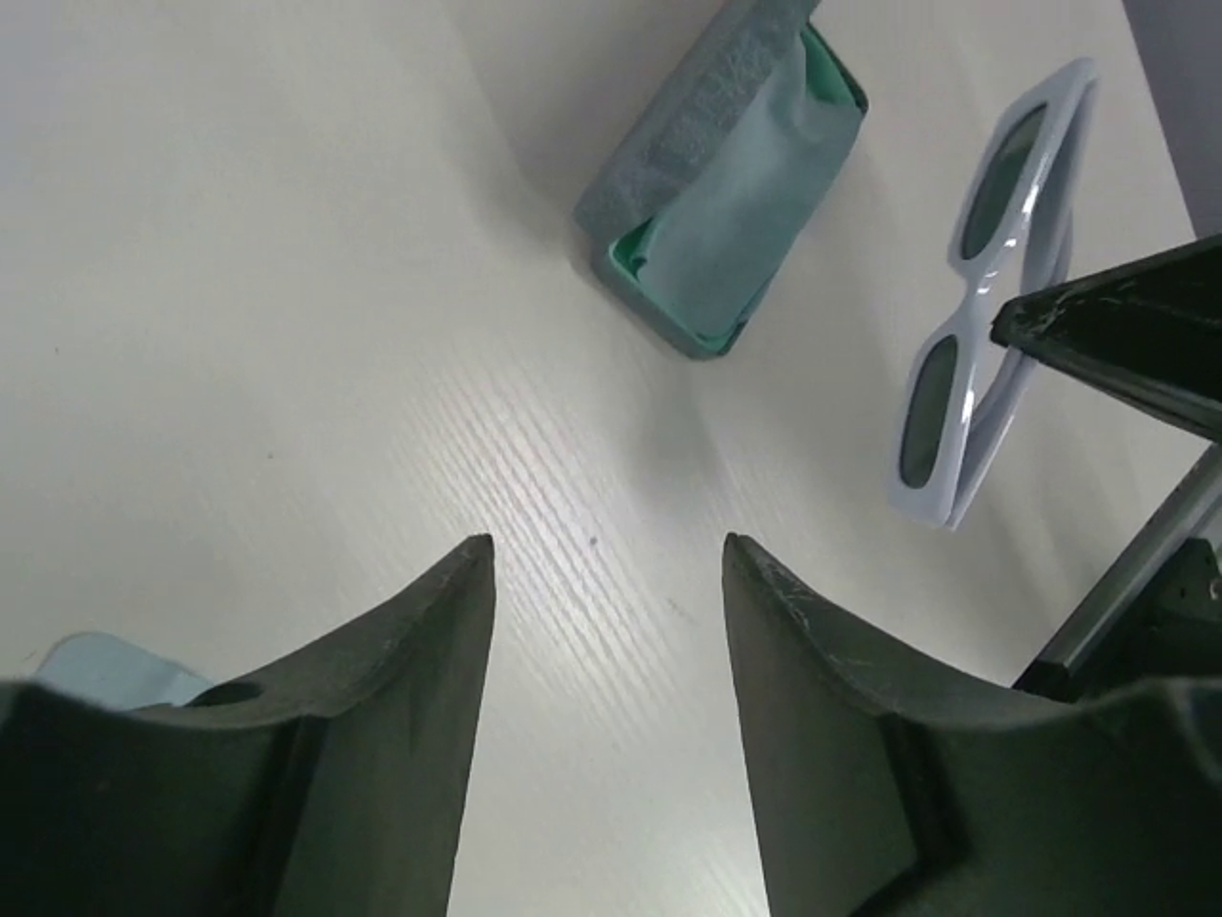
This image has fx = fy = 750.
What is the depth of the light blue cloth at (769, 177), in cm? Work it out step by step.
Physical size ≈ 12.7 cm
Endpoints: (664, 311), (845, 81)
Apparent size = √((845 - 664)² + (311 - 81)²) = 293 px
Depth = focal length · physical size / apparent size = 750 · 12.7 / 293 = 32.5 cm
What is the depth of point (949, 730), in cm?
5.0
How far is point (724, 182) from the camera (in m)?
0.317
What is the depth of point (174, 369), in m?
0.220
